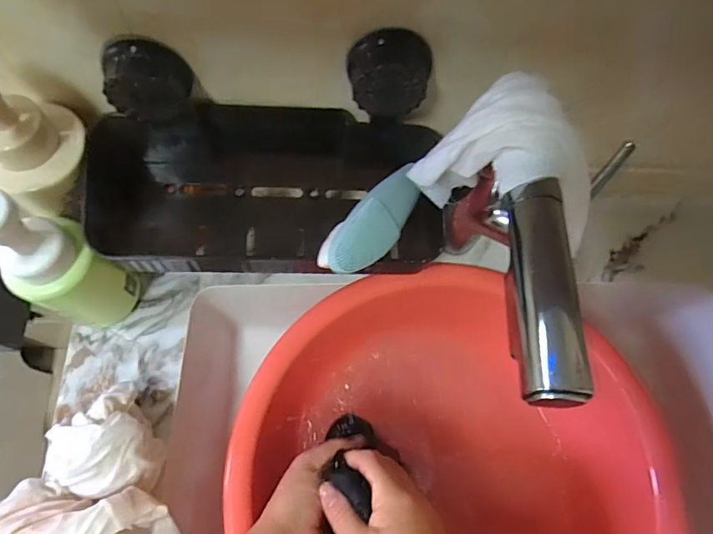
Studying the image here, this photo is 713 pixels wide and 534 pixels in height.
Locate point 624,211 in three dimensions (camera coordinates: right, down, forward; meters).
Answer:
(0.281, -0.058, 0.502)

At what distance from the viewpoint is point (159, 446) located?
38.1 cm

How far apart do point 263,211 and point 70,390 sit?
22.7 cm

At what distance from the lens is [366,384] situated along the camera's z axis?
497 millimetres

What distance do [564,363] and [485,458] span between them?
0.286 metres

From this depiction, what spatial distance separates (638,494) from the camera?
0.405 metres

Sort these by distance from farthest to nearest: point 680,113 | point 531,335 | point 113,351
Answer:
point 680,113 > point 113,351 > point 531,335

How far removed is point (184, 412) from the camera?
1.621 ft

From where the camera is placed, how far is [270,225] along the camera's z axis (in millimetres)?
467

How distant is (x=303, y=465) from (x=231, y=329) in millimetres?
197

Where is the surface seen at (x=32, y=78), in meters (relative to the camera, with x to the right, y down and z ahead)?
(-0.227, -0.132, 0.336)

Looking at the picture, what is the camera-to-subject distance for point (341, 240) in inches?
13.09

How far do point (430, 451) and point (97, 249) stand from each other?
354 mm

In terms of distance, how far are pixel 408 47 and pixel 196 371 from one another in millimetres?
376

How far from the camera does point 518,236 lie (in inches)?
10.17

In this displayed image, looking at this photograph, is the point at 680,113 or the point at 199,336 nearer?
the point at 199,336

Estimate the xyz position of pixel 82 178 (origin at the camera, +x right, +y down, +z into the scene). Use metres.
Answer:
(-0.195, -0.063, 0.341)

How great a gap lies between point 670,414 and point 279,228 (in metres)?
0.453

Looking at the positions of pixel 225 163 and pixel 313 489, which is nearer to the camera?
pixel 313 489

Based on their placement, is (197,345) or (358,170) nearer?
(358,170)

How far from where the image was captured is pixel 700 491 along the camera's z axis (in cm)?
47.1

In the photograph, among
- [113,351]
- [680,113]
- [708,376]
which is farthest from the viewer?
[680,113]

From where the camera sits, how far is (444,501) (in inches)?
18.36
